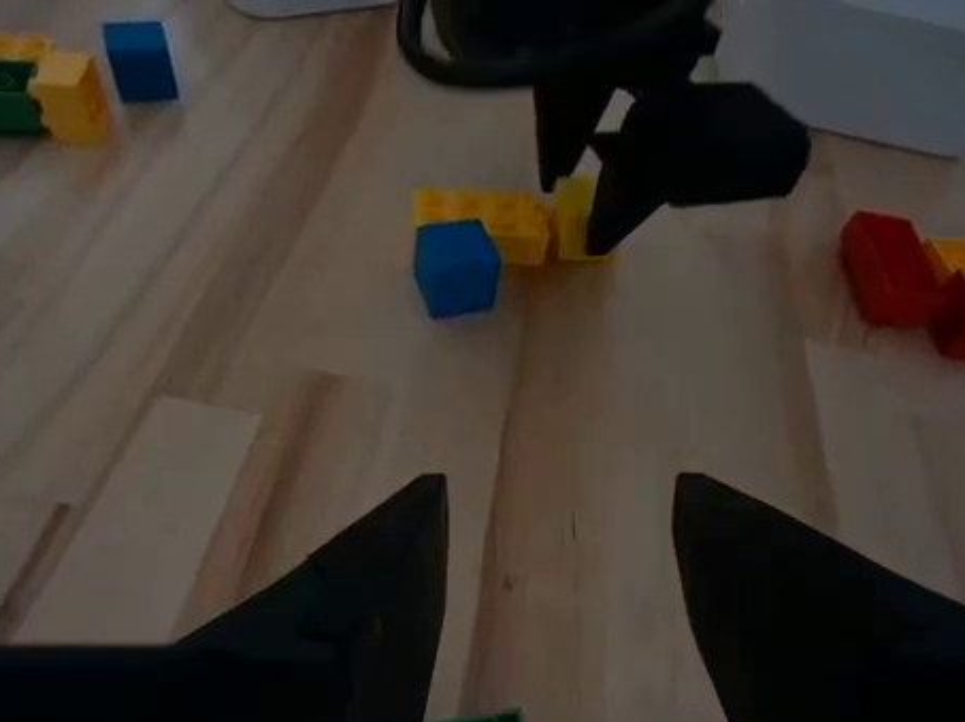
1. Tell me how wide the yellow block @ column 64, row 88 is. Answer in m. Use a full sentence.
The width of the yellow block @ column 64, row 88 is 0.030 m.
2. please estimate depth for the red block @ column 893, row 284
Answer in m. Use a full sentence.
From where the picture was taken, the red block @ column 893, row 284 is about 0.339 m away.
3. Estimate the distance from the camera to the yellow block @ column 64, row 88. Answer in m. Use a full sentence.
The z-distance from the camera to the yellow block @ column 64, row 88 is 0.326 m.
